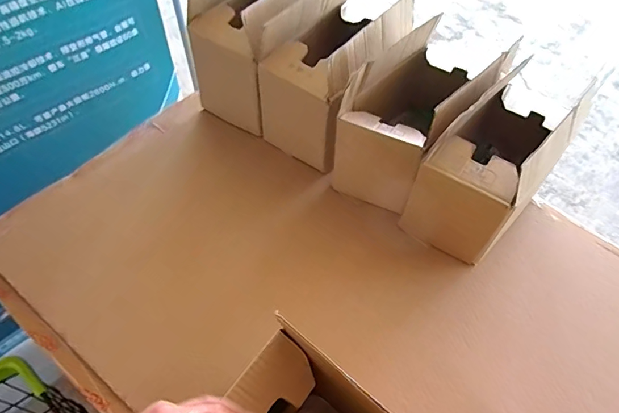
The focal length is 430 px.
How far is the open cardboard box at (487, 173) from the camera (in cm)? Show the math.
Opposite edges: (596, 79), (469, 265)
Physical size ≈ 33.3 cm
Apparent size = sqrt((596 - 469)^2 + (265 - 79)^2) = 225 px
Distance = focal length * physical size / apparent size = 430 * 33.3 / 225 = 63.6 cm
